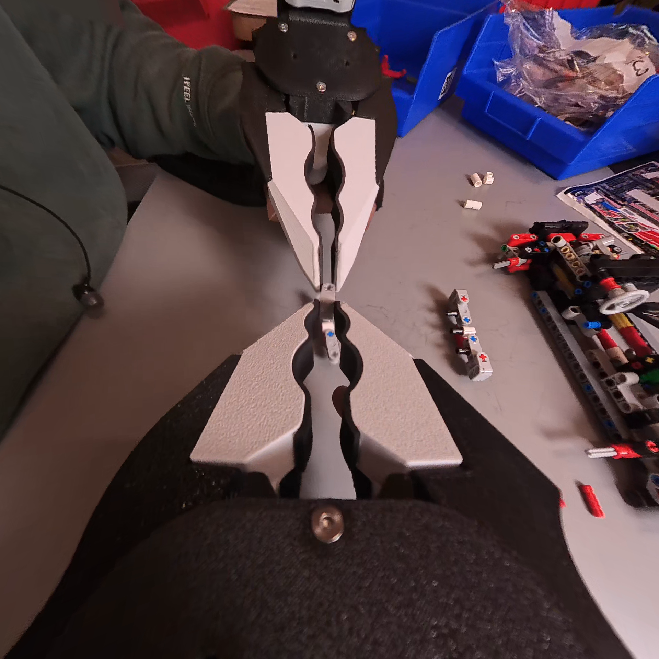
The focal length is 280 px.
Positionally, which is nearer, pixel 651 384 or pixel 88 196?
pixel 651 384

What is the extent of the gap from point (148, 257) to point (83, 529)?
0.644 feet

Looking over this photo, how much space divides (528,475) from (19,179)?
0.978 ft

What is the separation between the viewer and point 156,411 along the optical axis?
174mm

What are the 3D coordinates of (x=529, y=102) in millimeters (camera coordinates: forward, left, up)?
(353, -255, 290)

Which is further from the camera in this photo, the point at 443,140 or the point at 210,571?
the point at 443,140

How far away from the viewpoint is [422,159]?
352mm

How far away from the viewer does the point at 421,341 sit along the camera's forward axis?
210 mm

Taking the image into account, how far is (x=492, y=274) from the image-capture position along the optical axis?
9.88 inches

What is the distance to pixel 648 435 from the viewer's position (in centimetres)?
16.3

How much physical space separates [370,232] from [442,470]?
0.248 meters

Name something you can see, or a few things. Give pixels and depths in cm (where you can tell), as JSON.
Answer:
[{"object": "beam", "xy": [330, 338]}, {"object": "partly built model", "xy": [588, 303], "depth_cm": 20.3}]

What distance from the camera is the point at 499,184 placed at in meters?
0.328

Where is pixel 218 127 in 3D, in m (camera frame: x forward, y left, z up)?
(0.254, 0.102, 0.185)

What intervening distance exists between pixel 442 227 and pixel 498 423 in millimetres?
194

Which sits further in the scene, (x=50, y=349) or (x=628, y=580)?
(x=50, y=349)

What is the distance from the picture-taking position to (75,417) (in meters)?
0.170

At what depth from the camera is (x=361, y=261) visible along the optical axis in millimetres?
252
